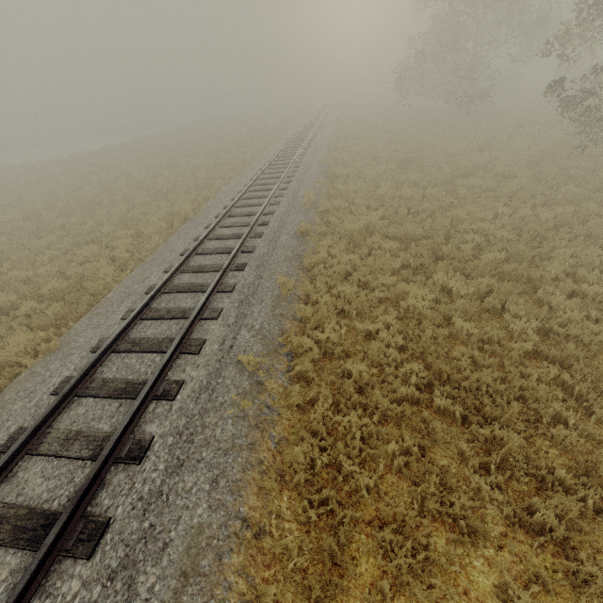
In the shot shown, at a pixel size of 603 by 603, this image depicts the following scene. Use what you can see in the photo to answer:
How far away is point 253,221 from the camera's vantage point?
36.1ft

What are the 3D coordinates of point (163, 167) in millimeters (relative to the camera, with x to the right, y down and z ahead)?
(-11030, -10729, 24094)

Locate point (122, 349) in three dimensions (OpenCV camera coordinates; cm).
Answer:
(-378, 101, 639)

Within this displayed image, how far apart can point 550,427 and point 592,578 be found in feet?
6.33

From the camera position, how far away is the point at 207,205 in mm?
14477

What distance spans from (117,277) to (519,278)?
1158 cm

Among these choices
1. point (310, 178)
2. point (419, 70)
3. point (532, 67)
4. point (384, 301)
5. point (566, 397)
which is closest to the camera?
point (566, 397)

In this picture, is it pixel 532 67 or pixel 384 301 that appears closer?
pixel 384 301

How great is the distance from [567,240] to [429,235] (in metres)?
3.98

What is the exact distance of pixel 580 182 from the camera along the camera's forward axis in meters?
12.0

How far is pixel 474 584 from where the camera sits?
3.53 meters

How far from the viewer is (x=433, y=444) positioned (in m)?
4.86

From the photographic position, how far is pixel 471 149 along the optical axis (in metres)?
17.7

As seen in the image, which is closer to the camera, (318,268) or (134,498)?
(134,498)

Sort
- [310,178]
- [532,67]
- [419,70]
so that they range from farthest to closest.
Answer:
[532,67], [419,70], [310,178]

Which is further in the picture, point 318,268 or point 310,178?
point 310,178

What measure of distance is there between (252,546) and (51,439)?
3630mm

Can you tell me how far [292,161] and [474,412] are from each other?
17355 millimetres

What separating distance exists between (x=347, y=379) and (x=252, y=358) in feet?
6.22

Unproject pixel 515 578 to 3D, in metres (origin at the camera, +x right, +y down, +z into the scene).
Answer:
(2.50, 3.24, 3.52)

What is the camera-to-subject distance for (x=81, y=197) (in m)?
19.0

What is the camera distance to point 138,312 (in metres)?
7.27
